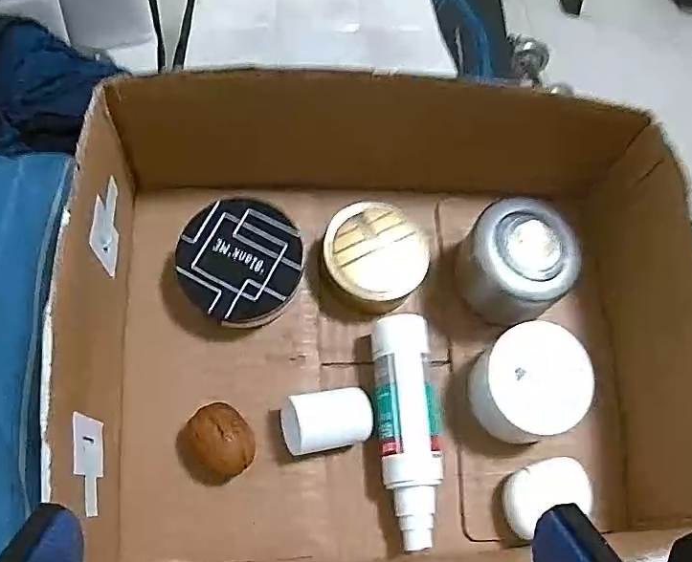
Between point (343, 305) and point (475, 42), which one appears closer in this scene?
point (343, 305)

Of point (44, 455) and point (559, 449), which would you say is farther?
point (559, 449)

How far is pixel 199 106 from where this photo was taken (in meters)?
0.302

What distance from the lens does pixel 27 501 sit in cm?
28.3

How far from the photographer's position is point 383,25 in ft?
2.900

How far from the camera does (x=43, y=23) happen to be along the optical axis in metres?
0.721

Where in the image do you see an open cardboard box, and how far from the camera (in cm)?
[675, 304], 30.8 cm

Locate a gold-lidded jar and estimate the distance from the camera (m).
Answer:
[375, 256], 0.343 m

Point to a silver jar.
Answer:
[522, 258]

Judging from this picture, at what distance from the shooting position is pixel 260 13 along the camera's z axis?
2.812 ft

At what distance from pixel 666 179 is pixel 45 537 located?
0.352 meters

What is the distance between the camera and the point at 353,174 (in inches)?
14.44

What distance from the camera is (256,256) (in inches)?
12.88

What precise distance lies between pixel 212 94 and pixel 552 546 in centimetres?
26.7

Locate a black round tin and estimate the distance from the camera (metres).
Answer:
[239, 261], 0.325 metres

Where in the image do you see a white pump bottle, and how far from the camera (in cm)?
(407, 428), 30.4 cm

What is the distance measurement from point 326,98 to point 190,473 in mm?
218

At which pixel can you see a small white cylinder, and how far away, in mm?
[327, 421], 299 mm

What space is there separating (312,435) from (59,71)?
2.129ft

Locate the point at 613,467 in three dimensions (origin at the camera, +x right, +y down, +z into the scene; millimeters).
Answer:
(175, 117, 339)

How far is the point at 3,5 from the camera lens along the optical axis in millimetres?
674

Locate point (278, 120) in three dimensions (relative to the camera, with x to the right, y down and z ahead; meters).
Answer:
(-0.037, -0.090, 0.320)

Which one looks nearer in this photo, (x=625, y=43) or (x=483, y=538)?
(x=483, y=538)
